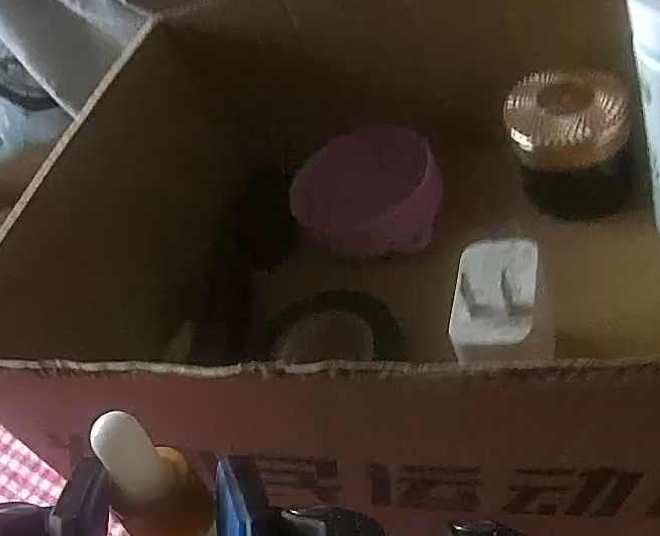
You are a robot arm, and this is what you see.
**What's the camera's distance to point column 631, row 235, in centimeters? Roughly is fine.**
About 29 centimeters.

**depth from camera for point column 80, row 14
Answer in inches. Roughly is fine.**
About 49 inches.

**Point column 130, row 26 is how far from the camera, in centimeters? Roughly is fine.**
About 127 centimeters.

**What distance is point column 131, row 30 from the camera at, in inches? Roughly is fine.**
About 50 inches.

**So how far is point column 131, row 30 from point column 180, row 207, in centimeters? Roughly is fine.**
About 105 centimeters.

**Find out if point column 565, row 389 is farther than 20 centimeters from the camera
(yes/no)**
No.

